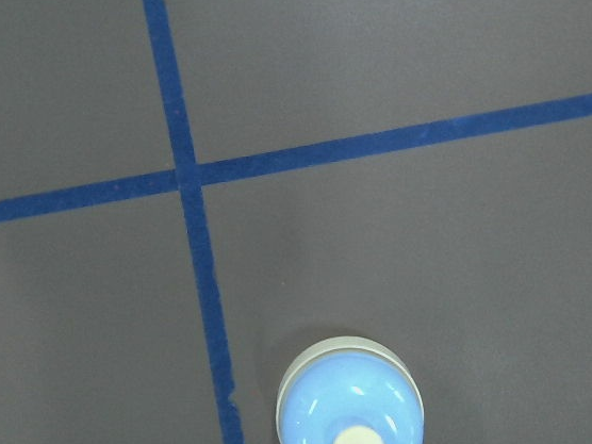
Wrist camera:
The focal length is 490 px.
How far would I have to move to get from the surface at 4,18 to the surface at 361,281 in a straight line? 203 mm
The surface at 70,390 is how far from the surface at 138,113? 134 mm
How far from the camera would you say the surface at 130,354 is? 231 mm
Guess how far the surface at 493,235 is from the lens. 224 mm
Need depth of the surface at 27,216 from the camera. 227 mm
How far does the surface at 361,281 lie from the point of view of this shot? 227 mm
